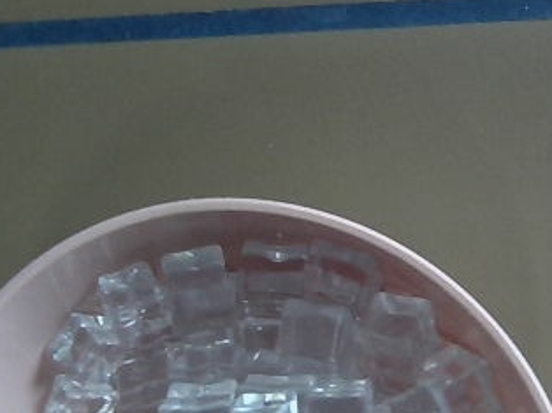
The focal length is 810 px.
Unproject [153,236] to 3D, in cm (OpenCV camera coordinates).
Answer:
(-3.8, 1.0, 25.9)

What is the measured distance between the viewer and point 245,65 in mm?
332

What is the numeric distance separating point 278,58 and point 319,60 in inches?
0.64

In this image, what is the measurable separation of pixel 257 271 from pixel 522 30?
13.7cm

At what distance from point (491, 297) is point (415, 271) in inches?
3.48

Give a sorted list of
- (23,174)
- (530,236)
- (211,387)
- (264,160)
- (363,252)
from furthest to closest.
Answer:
(23,174) → (264,160) → (530,236) → (211,387) → (363,252)

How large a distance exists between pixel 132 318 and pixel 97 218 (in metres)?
0.073

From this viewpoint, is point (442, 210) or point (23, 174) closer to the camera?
point (442, 210)

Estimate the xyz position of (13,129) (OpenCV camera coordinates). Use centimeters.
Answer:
(-10.8, -3.1, 35.5)

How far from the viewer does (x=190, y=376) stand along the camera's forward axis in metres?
0.289

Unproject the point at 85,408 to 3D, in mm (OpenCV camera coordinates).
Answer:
(-68, 73, 300)

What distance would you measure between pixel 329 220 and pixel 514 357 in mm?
64

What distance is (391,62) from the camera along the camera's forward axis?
0.319 m

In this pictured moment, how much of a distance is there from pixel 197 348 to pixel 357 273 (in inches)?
2.47

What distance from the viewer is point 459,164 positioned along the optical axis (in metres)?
0.314

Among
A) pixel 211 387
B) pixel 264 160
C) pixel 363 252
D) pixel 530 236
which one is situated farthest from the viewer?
pixel 264 160

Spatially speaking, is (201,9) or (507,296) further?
(201,9)

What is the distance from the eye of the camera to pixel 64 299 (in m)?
0.279

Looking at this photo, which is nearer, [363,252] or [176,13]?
[363,252]

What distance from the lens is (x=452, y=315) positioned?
0.851ft

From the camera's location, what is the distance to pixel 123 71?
344 mm

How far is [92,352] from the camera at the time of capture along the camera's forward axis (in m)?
0.294

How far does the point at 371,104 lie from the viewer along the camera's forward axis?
1.054 feet
